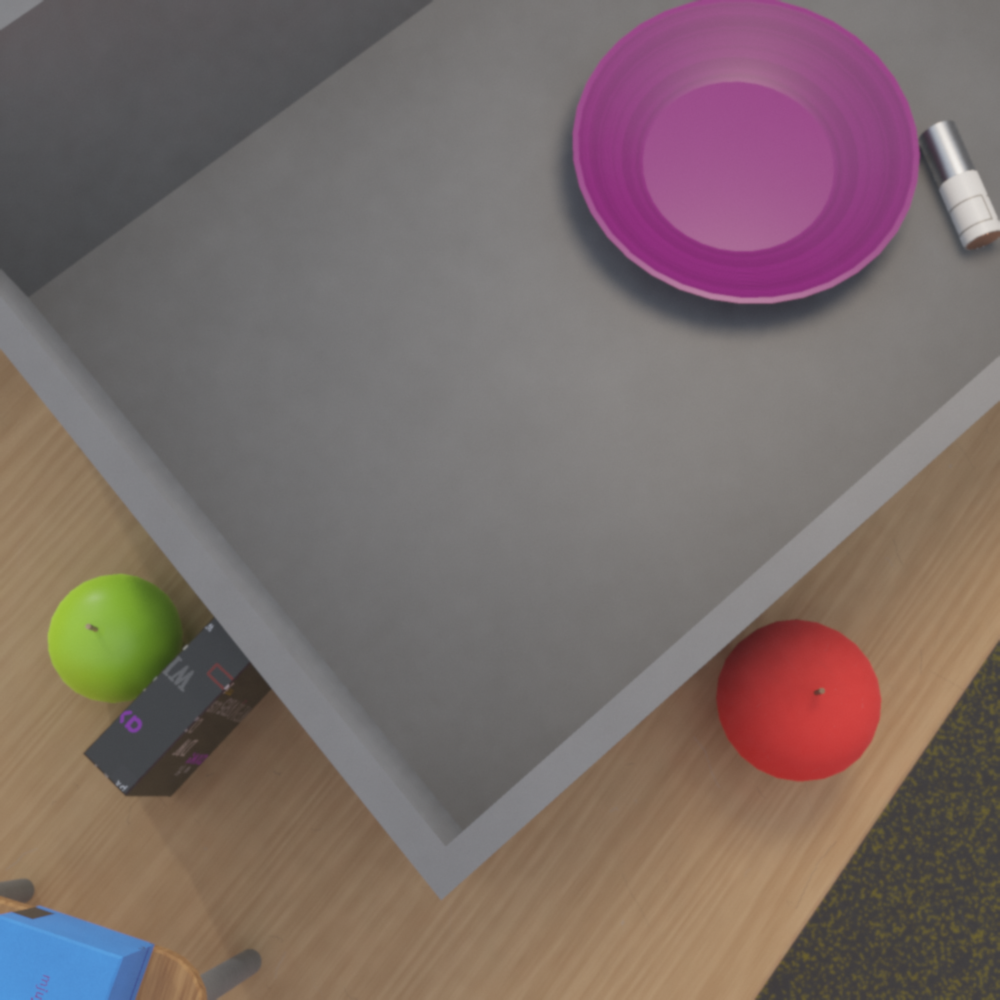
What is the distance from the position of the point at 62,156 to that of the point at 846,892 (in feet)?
3.751

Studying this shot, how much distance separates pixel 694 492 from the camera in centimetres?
59.9

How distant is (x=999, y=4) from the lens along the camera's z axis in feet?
2.208

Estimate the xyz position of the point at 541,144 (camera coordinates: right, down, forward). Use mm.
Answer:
(24, -203, 653)

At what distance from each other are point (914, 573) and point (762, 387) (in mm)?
125

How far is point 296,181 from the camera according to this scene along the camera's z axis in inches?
25.52

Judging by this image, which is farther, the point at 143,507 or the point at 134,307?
the point at 134,307

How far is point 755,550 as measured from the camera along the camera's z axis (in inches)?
23.27

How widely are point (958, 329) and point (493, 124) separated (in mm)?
284

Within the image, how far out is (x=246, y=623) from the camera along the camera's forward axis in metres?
0.416

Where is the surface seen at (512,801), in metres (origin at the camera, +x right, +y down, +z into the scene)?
(0.004, 0.105, 0.399)

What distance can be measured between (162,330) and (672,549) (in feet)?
0.987

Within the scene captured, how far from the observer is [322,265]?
635mm

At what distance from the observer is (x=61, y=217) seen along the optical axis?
1.967 ft

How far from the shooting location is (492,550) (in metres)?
0.593

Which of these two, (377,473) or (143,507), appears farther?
(377,473)

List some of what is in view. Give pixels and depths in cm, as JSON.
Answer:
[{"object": "battery", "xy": [960, 185], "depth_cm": 62.1}]

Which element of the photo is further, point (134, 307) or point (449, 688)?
point (134, 307)
